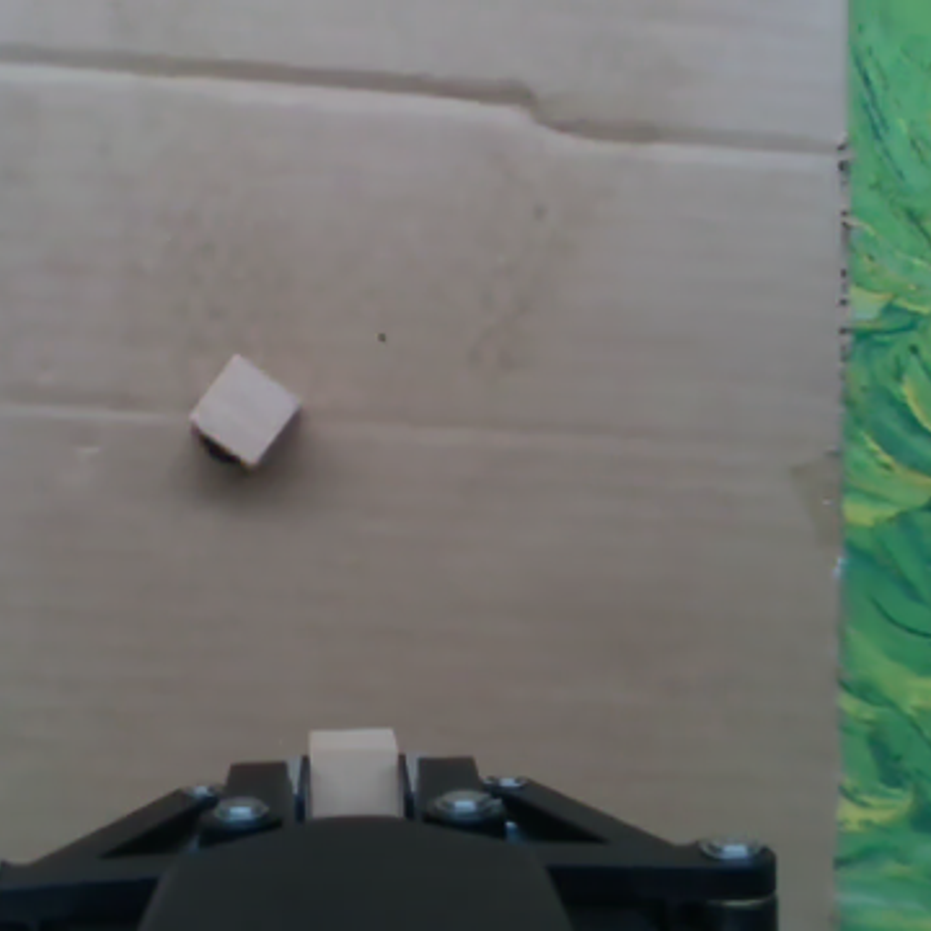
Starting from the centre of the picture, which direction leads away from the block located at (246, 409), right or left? right
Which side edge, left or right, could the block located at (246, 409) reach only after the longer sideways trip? right
